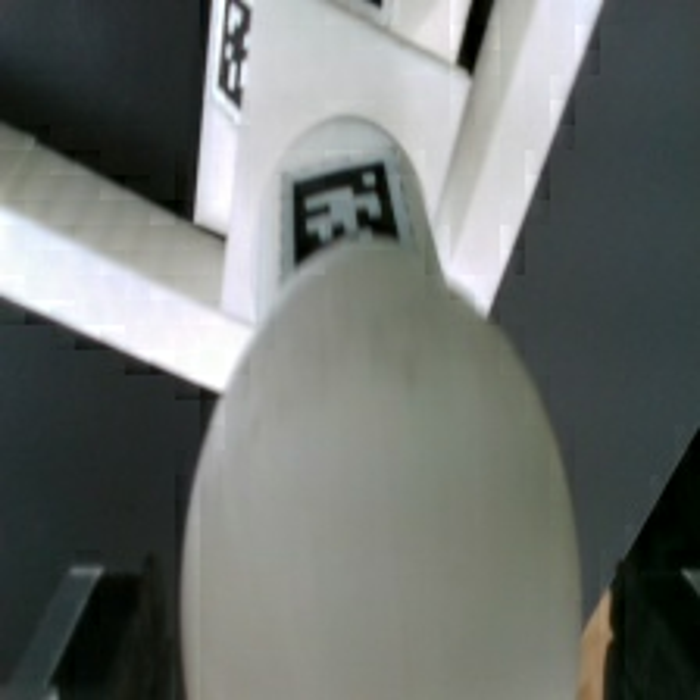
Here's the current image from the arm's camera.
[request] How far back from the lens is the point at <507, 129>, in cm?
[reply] 16 centimeters
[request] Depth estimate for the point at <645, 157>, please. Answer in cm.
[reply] 20 centimeters
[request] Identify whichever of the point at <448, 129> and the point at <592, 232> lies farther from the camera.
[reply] the point at <592, 232>
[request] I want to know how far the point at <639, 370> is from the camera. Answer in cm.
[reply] 24 centimeters
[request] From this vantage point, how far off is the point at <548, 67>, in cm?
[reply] 16 centimeters
